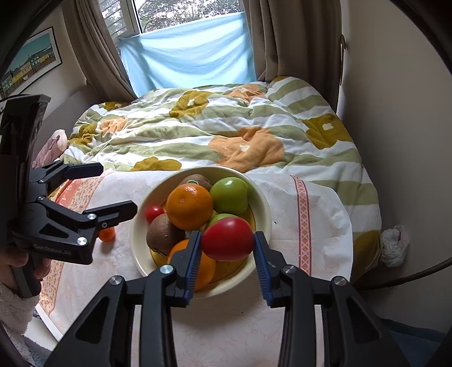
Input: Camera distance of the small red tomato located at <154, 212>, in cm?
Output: Maybe 24.0 centimeters.
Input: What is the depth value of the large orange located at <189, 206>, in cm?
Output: Around 18.8 centimeters.
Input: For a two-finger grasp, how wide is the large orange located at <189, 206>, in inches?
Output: Looks like 2.2 inches.
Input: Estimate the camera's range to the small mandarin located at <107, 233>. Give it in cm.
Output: 23.8 centimeters from the camera.
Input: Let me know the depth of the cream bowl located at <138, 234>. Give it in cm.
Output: Somewhere near 22.7 centimeters.
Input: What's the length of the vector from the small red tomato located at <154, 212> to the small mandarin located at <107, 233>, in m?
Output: I'd say 0.104 meters.
